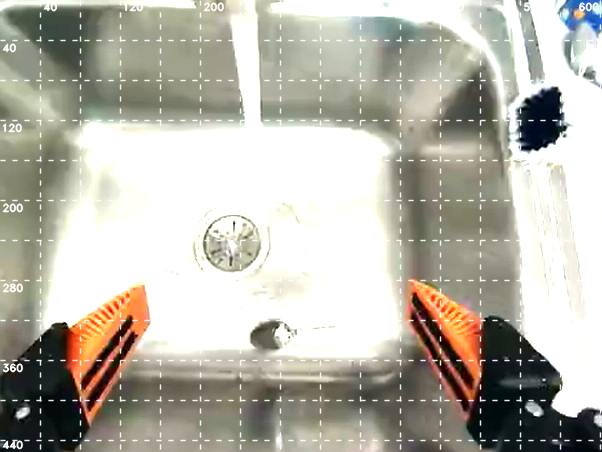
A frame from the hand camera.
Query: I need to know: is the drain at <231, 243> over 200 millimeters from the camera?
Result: Yes.
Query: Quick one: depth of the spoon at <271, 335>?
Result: 464 millimeters.
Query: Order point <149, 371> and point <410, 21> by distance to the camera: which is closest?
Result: Point <410, 21>.
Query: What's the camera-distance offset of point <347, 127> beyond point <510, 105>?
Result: 169 millimeters.
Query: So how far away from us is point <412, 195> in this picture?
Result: 471 millimeters.
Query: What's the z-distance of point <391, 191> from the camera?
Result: 494 millimeters.
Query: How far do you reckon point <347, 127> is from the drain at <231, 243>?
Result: 242 millimeters.
